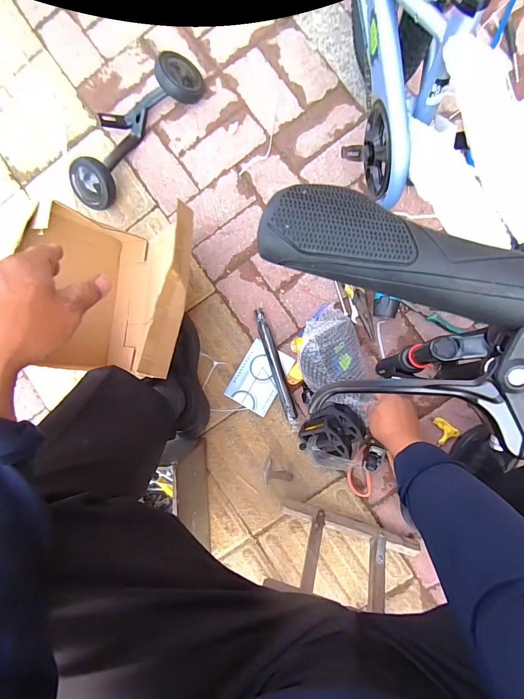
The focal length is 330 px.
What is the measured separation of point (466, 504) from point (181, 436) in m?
0.53

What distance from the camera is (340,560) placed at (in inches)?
28.09

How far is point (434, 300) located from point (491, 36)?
0.98 meters

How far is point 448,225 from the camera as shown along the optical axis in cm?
44.5

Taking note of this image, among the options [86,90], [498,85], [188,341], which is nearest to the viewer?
[498,85]

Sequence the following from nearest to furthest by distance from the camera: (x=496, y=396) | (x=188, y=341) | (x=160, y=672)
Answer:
(x=496, y=396) → (x=160, y=672) → (x=188, y=341)

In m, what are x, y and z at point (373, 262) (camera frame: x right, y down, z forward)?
(0.048, -0.037, 0.142)

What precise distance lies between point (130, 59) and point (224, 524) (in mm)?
1145

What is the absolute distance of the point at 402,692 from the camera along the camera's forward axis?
269mm

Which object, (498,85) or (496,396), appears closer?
(496,396)

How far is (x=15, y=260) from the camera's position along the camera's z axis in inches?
10.76

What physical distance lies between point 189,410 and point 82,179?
588 millimetres

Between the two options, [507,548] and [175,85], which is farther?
[175,85]

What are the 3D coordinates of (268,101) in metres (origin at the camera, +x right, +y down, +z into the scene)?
(0.016, -0.580, 0.773)

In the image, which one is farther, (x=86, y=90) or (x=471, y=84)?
(x=86, y=90)

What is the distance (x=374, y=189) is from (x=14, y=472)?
651 millimetres

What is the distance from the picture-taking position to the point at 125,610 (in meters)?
0.31

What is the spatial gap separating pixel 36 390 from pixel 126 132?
67.6 centimetres

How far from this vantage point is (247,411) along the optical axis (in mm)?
743

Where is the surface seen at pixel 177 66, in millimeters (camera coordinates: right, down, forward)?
(-190, -639, 747)

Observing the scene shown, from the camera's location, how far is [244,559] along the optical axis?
2.431 feet

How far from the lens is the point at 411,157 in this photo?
0.52 metres

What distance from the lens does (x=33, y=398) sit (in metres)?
0.84
